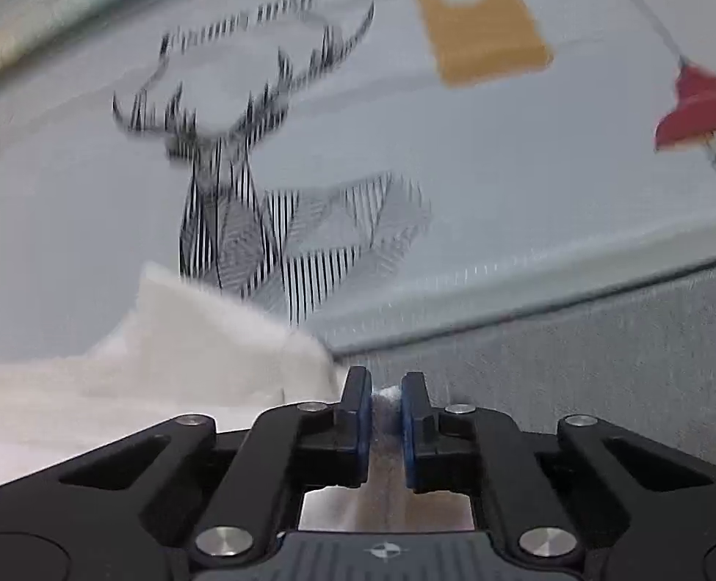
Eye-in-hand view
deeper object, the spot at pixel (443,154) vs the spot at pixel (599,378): The spot at pixel (443,154)
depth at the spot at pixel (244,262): 9.8 inches
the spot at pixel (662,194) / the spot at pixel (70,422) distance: 11.2 inches
